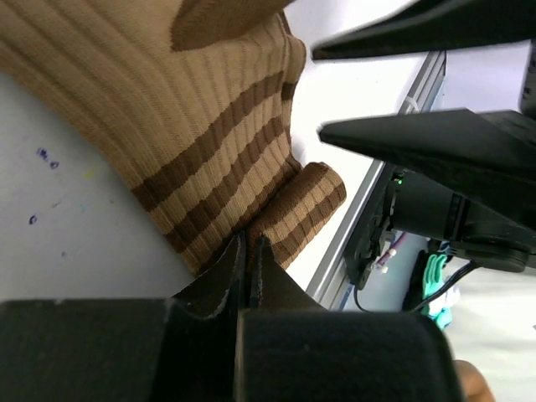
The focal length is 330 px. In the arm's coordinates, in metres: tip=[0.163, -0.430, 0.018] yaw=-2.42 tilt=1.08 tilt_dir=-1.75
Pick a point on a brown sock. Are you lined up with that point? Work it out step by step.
Brown sock: at (177, 87)
Where the gripper would land if it went straight down: (236, 236)
Error right in the image ~ -0.041 m
Error up in the image ~ 0.065 m
Image right, in the arm's axes = (cos(yaw), sin(yaw)) = (cos(-2.42), sin(-2.42)) = (-0.751, -0.661)
Image up, in the arm's axes = (-sin(yaw), cos(yaw)) = (0.661, -0.751)
Move = error right * image right + error up * image up = -0.041 * (-0.751, -0.661) + 0.065 * (0.661, -0.751) = (0.074, -0.022) m
Goal = tip + move = (0.163, -0.430) + (0.074, -0.022) = (0.237, -0.452) m
Distance to move = sqrt(0.074**2 + (-0.022)**2) = 0.077 m
Lined up (within 0.02 m)? 0.077 >= 0.02, so no
